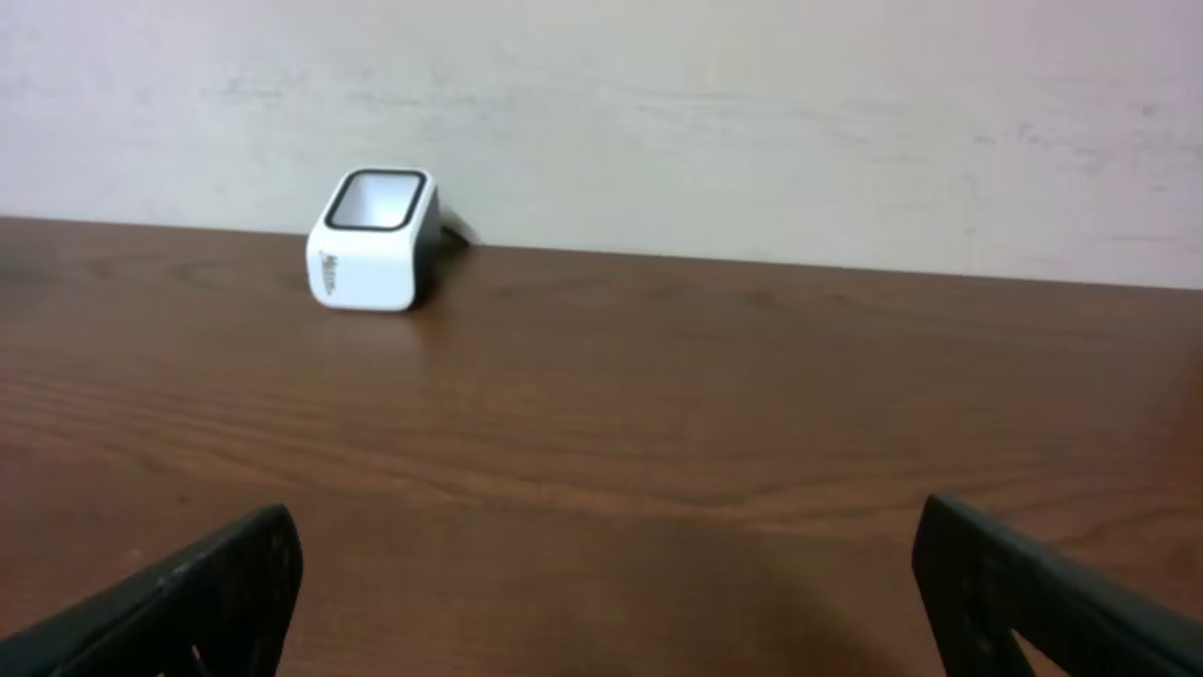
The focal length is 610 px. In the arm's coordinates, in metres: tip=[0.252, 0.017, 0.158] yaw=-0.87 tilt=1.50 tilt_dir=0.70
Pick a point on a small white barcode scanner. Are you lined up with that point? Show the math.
Small white barcode scanner: pixel (373, 239)
Going straight down, the gripper lands: below the picture
Error right in the picture ~ -0.175 m
Error up in the picture ~ 0.385 m
Picture right, in the arm's axes = (cos(yaw), sin(yaw)) = (cos(-0.87), sin(-0.87)) = (0.645, -0.764)
Picture up, in the arm's axes = (-sin(yaw), cos(yaw)) = (0.764, 0.645)
Move = error right * picture right + error up * picture up = -0.175 * (0.645, -0.764) + 0.385 * (0.764, 0.645) = (0.181, 0.382) m
New position = tip + move = (0.252, 0.017) + (0.181, 0.382) = (0.433, 0.399) m
Distance to move = sqrt(0.181**2 + 0.382**2) = 0.423 m
Lined up (within 0.02 m)? 0.423 >= 0.02, so no
